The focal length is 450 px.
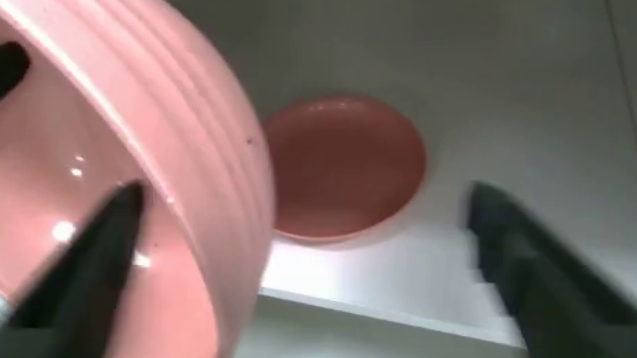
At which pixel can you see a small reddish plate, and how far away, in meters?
[342, 164], 0.366 meters

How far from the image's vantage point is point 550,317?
3.55 inches

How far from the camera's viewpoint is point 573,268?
0.307ft

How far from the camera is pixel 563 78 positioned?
15.95 inches

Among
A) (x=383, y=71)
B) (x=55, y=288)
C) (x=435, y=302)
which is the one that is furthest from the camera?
(x=383, y=71)

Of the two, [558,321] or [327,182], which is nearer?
[558,321]

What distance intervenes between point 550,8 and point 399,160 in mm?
251

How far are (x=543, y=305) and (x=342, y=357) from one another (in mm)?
490

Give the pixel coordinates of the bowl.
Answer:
(116, 164)

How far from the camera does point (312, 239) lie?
327mm

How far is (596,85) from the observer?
15.53 inches

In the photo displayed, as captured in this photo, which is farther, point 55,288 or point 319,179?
point 319,179

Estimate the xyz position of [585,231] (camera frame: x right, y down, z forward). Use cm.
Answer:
(18.0, 3.6, 31.4)

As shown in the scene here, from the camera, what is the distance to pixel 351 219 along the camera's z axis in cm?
33.1

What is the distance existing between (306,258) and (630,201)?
0.228 meters

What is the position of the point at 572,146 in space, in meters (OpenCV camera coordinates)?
(0.193, -0.024, 0.359)

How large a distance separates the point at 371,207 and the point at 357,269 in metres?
0.049

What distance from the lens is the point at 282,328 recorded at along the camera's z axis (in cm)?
57.2

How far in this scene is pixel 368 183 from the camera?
35.1 cm
